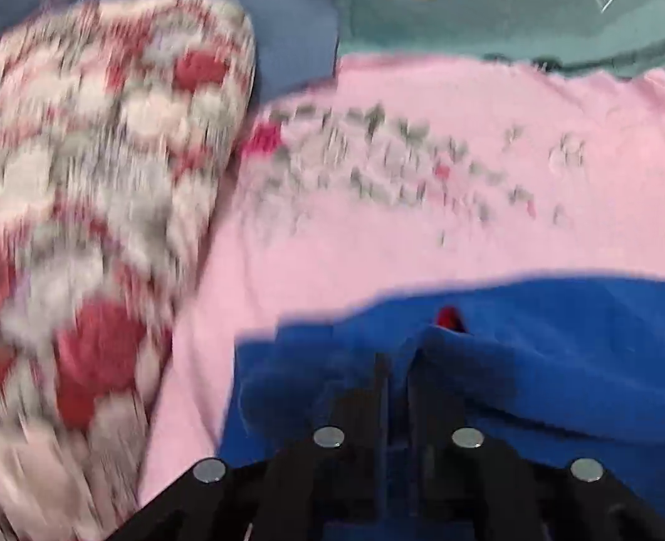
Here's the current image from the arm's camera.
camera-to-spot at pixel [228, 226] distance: 13 inches
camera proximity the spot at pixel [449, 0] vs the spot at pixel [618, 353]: the spot at pixel [618, 353]
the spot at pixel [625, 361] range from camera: 7 inches
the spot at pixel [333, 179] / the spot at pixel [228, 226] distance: 4 inches
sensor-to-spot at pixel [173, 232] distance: 10 inches
